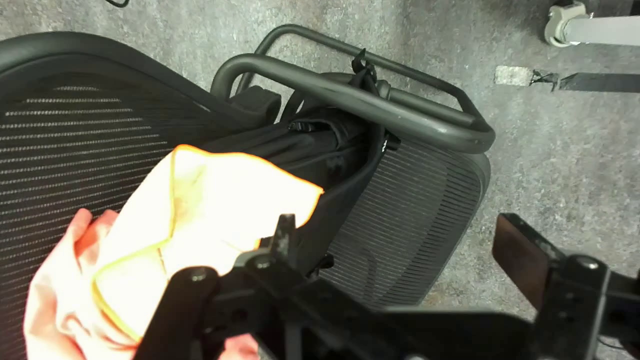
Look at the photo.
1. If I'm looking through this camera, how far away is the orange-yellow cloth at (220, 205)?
approx. 34.9 cm
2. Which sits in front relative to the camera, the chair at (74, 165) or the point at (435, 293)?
the chair at (74, 165)
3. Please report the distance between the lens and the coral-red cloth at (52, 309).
approx. 33.9 cm
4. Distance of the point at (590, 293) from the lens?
approx. 9.3 cm
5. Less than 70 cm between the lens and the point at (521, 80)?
no
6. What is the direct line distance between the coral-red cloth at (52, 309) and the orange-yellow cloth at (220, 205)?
approx. 18.0 cm
